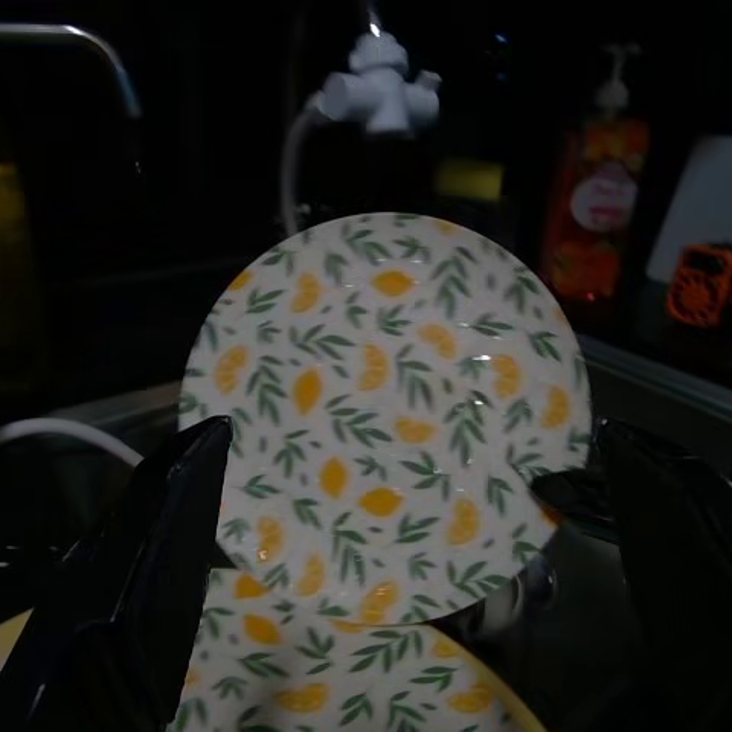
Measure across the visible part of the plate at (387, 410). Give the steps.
True span ≈ 18.0 cm
Endpoints: (326, 223), (453, 610)
Span in the image = √((453 − 326)² + (610 − 223)²) = 407 px
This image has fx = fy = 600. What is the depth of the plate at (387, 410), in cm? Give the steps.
Depth = focal length × true span ÷ span in the image = 600 × 18.0 ÷ 407 = 26.5 cm
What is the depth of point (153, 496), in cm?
7.8
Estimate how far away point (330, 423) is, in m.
0.27
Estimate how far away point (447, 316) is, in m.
0.28
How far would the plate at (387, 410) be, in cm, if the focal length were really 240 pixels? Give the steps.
Depth = focal length × true span ÷ span in the image = 240 × 18.0 ÷ 407 = 10.6 cm
